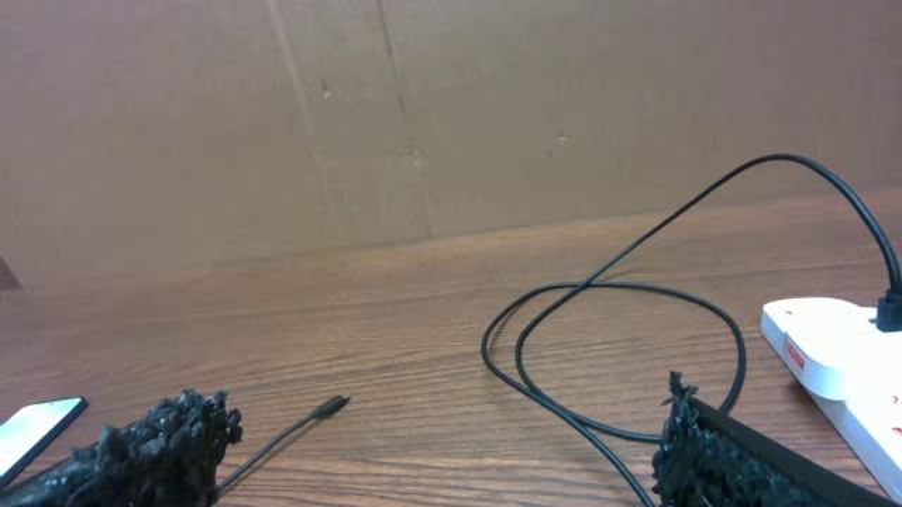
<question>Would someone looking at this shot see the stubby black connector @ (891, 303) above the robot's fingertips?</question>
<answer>Yes</answer>
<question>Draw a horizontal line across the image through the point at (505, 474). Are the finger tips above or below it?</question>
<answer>Above</answer>
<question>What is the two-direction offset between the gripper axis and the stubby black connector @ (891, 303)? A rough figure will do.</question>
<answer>Right: 26 cm; down: 7 cm</answer>
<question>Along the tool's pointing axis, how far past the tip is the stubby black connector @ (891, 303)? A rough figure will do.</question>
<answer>16 cm</answer>
